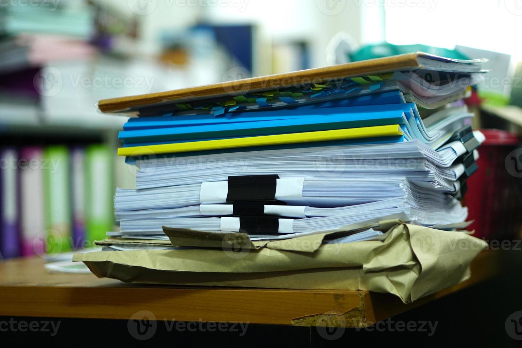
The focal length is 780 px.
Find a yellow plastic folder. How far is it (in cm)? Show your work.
Position in the image: (266, 141)
Edge pixels: (118, 152), (400, 129)
Size in pixels = √((400 - 118)² + (152 - 129)²) = 283 px
True size ≈ 33.1 cm
Distance = focal length × true size / size in pixels = 780 × 33.1 / 283 = 91.2 cm
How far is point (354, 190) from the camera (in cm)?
88.2
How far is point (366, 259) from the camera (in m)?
0.829
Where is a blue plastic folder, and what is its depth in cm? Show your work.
Position in the image: (273, 125)
Edge pixels: (118, 137), (402, 114)
Size in pixels = √((402 - 118)² + (137 - 114)²) = 285 px
True size ≈ 33.3 cm
Distance = focal length × true size / size in pixels = 780 × 33.3 / 285 = 91.1 cm
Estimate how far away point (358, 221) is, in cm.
86.0
